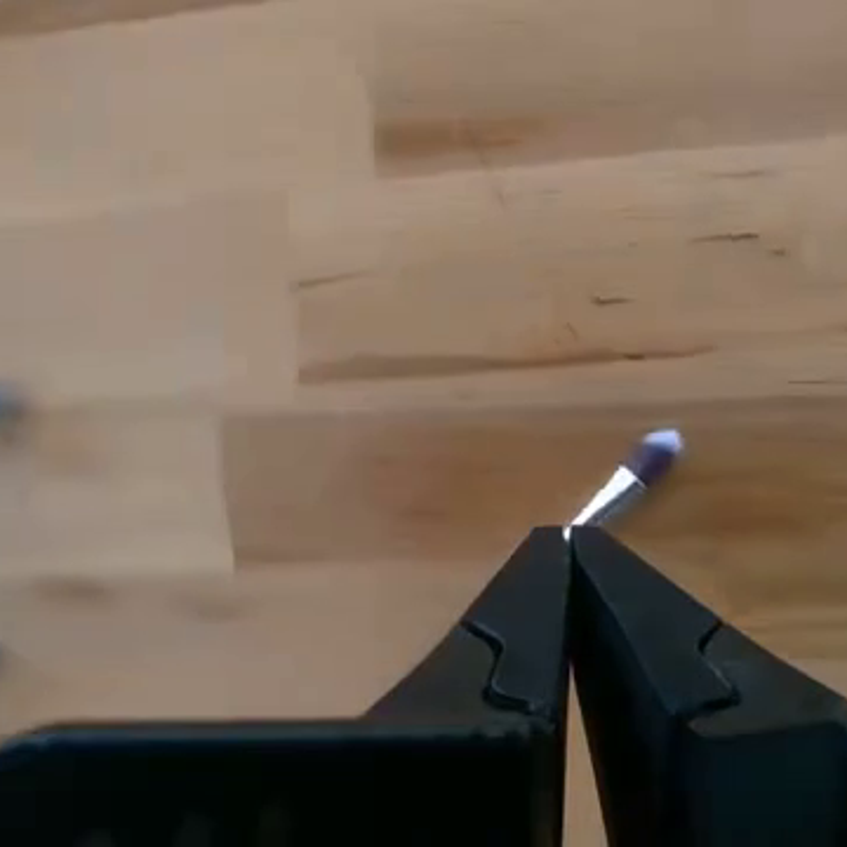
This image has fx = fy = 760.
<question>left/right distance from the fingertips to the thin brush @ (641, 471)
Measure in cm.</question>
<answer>right: 2.2</answer>
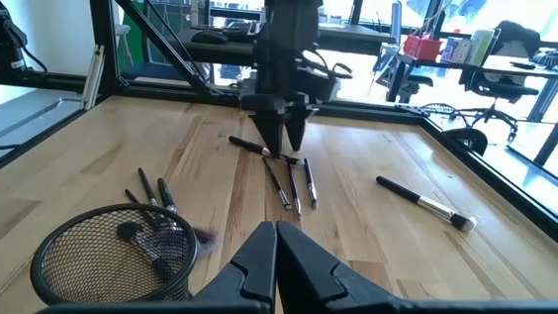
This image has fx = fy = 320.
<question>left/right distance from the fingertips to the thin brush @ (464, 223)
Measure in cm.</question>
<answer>right: 25.9</answer>
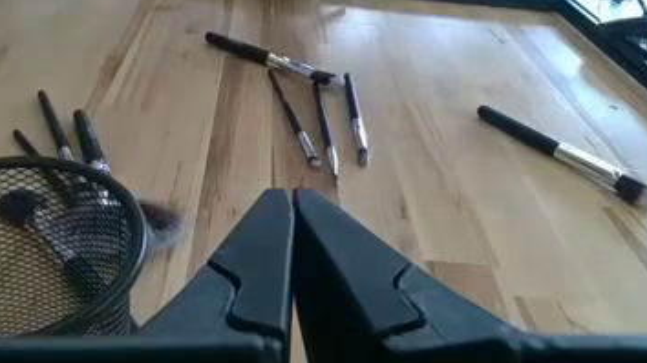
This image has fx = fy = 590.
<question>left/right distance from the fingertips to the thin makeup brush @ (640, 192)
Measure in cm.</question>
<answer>right: 25.9</answer>
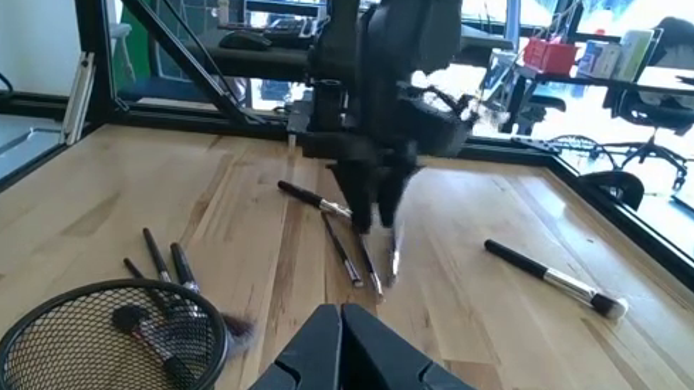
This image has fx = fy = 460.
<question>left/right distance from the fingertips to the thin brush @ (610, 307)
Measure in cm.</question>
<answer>right: 25.9</answer>
